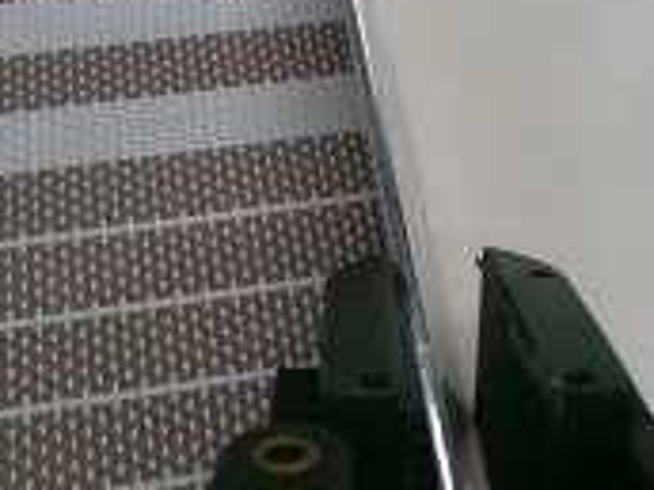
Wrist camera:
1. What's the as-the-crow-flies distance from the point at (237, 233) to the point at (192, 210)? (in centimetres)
about 0.8 centimetres
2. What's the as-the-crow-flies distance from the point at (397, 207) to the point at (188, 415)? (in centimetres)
about 4.3 centimetres
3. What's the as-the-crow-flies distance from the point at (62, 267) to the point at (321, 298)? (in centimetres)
about 3.8 centimetres
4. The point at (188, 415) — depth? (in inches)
about 4.4 inches
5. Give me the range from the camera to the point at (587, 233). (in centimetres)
about 12.4 centimetres
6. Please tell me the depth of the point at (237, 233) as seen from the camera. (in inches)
about 4.9 inches
